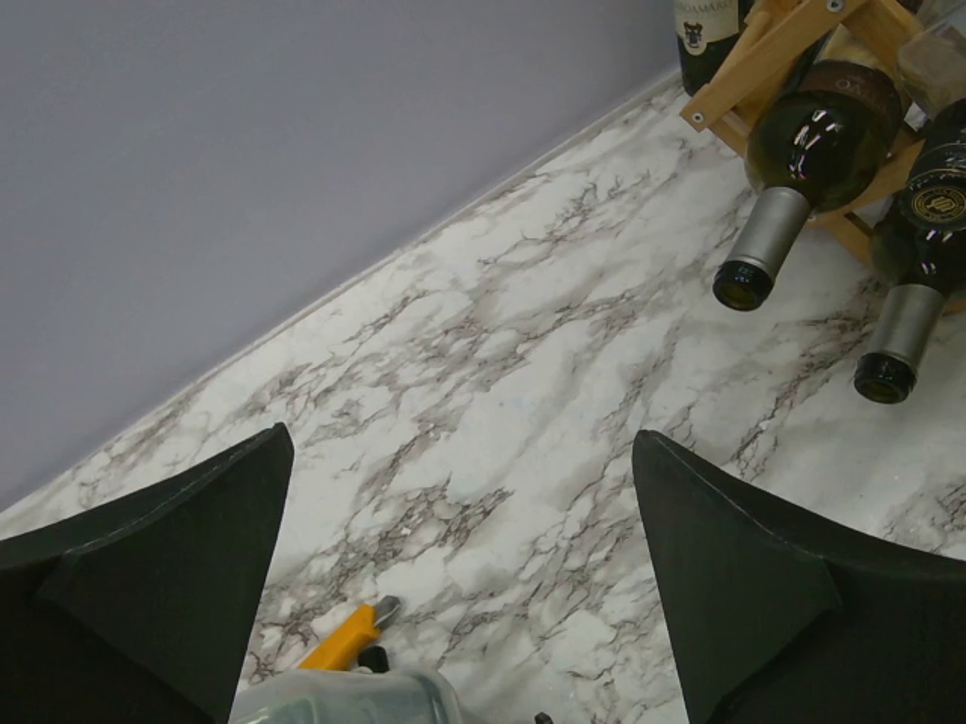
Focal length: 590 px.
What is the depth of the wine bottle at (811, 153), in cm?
32.7
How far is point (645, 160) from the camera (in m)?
0.620
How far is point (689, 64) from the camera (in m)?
0.621
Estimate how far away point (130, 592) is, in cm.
8.1
